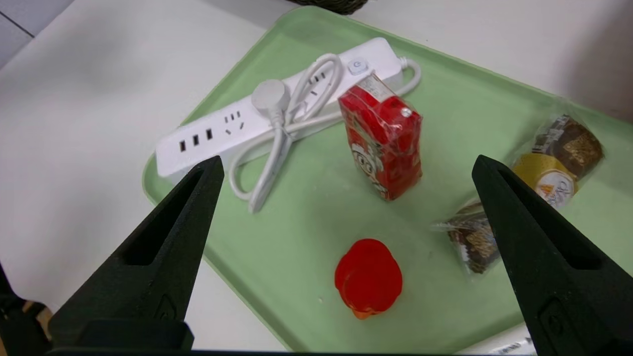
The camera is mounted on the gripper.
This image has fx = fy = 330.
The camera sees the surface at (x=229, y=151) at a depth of 29 centimeters.
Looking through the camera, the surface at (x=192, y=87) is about 38 centimeters away.
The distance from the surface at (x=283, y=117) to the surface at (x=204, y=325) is 18 centimeters.
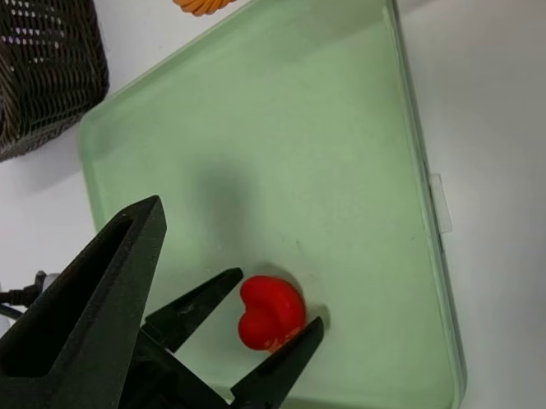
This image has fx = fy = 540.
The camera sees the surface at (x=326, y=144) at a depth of 32 centimeters.
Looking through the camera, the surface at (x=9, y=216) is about 79 centimeters away.
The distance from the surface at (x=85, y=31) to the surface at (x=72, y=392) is 48 centimeters.
